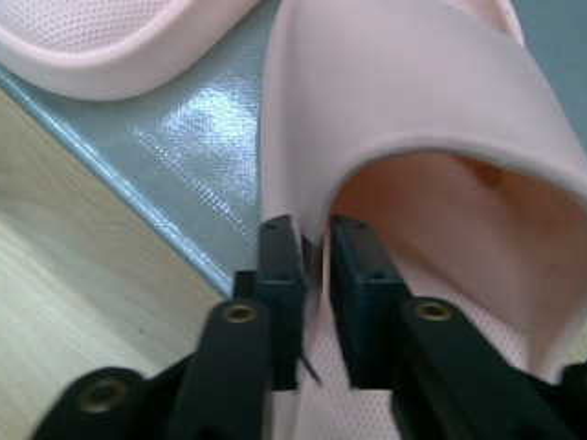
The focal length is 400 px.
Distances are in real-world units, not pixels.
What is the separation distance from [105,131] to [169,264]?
0.198 metres

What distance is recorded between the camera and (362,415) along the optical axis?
0.313 ft

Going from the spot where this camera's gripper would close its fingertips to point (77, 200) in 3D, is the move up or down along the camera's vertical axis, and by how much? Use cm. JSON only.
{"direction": "up", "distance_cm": 2.3}

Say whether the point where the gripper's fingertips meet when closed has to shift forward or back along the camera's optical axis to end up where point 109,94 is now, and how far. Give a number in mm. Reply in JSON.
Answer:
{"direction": "forward", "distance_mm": 46}

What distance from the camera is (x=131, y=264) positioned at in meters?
0.333

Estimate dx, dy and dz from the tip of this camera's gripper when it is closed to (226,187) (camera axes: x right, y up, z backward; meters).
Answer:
(-0.031, 0.019, -0.046)

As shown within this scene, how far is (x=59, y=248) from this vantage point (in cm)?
32.8

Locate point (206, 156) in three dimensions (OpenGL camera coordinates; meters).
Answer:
(-0.035, 0.026, -0.161)

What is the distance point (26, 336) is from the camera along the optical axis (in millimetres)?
312

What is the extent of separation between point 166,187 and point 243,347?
0.353ft

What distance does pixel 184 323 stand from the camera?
32.9cm

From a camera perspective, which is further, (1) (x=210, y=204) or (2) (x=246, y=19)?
(2) (x=246, y=19)

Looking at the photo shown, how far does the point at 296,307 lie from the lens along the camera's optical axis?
74 millimetres

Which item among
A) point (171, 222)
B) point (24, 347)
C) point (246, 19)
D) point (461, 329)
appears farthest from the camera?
point (24, 347)

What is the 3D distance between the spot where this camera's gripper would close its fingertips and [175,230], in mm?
63

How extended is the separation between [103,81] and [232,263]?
0.290 feet

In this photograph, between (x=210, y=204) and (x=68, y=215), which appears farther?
(x=68, y=215)

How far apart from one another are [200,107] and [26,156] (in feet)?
0.854

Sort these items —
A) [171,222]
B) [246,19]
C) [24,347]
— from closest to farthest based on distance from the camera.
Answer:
[171,222] < [246,19] < [24,347]

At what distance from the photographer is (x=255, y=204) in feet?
0.518

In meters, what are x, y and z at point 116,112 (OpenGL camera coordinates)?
(-0.072, 0.044, -0.159)

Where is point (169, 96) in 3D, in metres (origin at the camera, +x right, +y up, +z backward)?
(-0.052, 0.052, -0.166)

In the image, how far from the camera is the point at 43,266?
1.062 feet

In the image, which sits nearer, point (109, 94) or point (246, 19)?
point (109, 94)

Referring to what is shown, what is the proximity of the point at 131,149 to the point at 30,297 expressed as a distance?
241 mm

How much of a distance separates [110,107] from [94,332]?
229 millimetres

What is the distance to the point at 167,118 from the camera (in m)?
0.163
